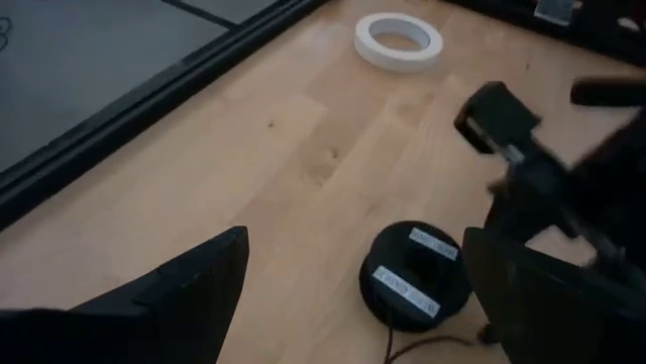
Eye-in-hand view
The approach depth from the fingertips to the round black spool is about 7.9 centimeters.
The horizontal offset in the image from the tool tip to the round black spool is 5.7 centimeters to the right.
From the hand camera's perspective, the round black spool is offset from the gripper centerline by 6.7 centimeters down.
